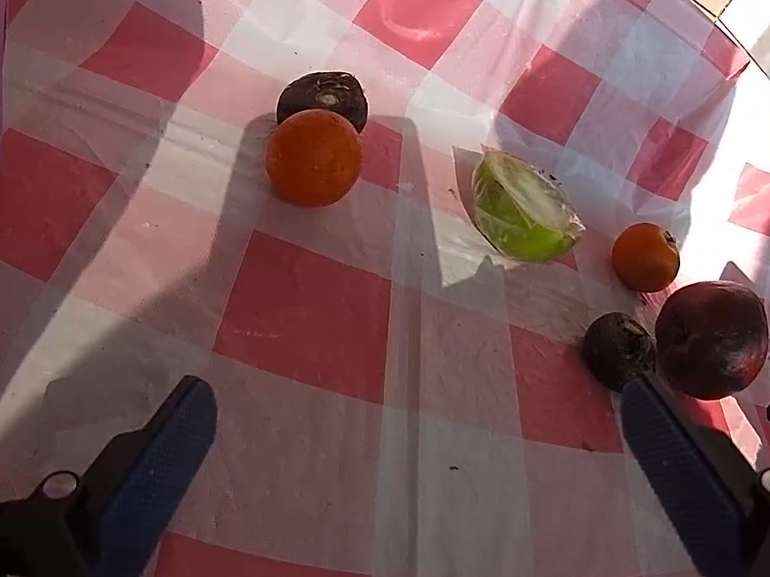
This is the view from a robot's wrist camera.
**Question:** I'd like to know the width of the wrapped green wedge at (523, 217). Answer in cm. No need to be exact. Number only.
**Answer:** 6

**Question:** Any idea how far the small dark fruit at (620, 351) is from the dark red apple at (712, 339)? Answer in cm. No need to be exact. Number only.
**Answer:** 6

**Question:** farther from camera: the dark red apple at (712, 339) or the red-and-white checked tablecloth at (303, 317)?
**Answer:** dark red apple

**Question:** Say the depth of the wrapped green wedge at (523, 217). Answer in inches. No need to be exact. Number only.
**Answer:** 8

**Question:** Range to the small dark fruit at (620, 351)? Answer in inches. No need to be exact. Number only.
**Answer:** 8

